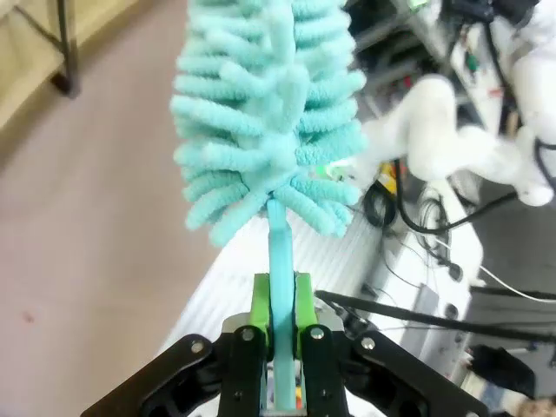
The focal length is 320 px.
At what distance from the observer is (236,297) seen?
0.775 m

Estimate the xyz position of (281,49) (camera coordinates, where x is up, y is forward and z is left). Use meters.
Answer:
(0.058, 0.100, -0.001)

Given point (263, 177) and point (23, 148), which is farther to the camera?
point (23, 148)

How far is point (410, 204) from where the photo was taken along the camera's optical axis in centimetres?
102.6

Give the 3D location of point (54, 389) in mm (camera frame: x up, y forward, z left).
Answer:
(-331, 416, 422)

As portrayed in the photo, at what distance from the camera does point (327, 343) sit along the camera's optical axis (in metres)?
0.100

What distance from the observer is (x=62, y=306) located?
44.7 centimetres

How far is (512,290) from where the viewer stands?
104.2 centimetres

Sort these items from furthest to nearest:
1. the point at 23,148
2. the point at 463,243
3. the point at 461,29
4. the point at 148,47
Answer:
the point at 461,29 → the point at 463,243 → the point at 148,47 → the point at 23,148

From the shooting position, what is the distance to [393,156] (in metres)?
0.776

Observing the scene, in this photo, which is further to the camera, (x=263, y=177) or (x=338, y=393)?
(x=263, y=177)

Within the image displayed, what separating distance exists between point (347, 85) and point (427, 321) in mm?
506

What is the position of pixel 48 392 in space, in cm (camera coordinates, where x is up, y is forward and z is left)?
(-33.7, 40.8, 43.5)

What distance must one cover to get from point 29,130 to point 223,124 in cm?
53.6

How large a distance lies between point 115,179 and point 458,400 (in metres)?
0.566

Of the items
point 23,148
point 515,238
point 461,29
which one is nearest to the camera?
point 23,148

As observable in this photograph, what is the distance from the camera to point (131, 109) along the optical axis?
518mm

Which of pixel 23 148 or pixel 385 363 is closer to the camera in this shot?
pixel 385 363

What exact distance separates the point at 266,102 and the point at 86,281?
0.522 meters

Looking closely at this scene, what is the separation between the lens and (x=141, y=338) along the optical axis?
0.519m

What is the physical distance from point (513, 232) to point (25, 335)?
3340 millimetres

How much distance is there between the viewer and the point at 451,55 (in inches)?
56.46

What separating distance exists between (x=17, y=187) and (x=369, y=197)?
960mm
